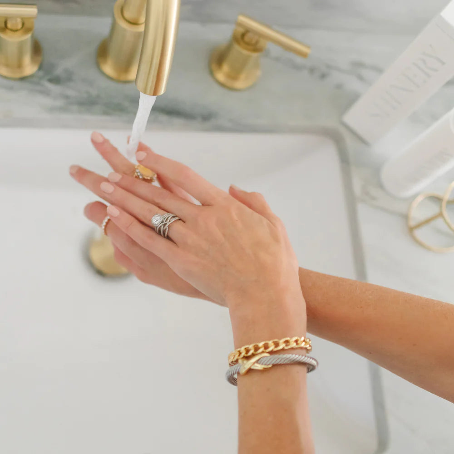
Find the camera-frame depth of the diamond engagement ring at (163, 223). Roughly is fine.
22 inches
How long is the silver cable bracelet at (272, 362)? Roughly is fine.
2 inches
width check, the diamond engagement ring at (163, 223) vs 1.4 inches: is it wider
No
